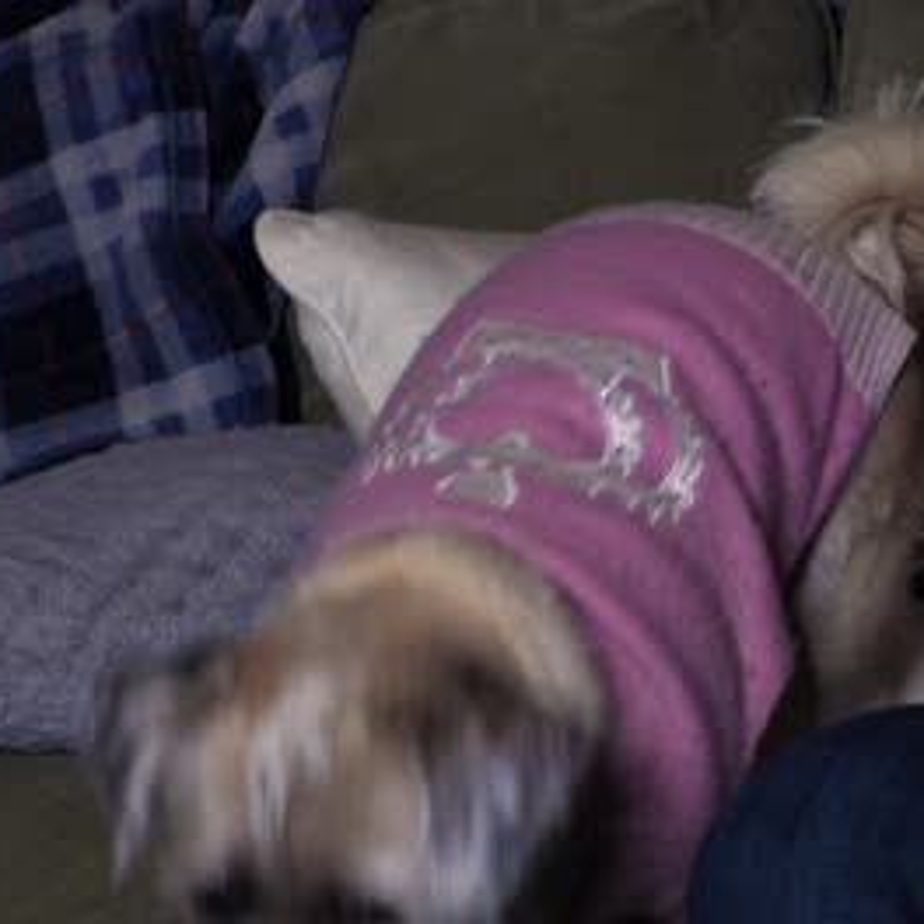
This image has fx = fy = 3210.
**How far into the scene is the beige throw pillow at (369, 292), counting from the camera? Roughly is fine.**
About 7 ft

